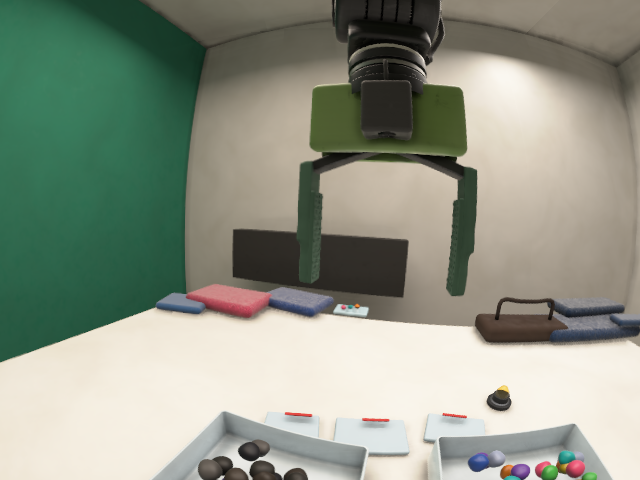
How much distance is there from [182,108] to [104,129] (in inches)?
27.51

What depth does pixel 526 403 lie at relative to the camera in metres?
0.40

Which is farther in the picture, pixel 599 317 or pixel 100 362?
pixel 599 317

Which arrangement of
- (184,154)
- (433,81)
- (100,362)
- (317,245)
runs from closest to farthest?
(317,245)
(100,362)
(433,81)
(184,154)

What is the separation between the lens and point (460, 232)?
6.71 inches

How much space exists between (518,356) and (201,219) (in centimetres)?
194.2

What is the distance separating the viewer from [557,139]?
1.12 metres

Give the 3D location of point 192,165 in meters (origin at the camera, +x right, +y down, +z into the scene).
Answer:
(-0.946, -0.553, 1.795)

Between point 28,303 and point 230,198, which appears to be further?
point 230,198

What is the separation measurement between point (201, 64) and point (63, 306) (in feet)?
6.45

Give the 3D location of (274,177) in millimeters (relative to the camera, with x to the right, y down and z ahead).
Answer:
(-282, -388, 1625)

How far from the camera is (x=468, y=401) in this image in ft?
1.48

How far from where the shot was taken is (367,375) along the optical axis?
59.2 centimetres

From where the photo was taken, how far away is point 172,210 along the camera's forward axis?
1.71 meters

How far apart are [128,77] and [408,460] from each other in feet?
6.63

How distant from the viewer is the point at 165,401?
0.41 meters

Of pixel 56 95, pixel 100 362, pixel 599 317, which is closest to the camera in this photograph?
pixel 100 362

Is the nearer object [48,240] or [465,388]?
[465,388]

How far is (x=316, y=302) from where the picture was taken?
103.1 cm

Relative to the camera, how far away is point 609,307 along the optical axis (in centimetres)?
65.7

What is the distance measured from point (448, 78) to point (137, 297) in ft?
7.73

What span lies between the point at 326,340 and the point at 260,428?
45.8 centimetres

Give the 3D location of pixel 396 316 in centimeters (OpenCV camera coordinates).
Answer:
(44.7, 44.7, 148.9)
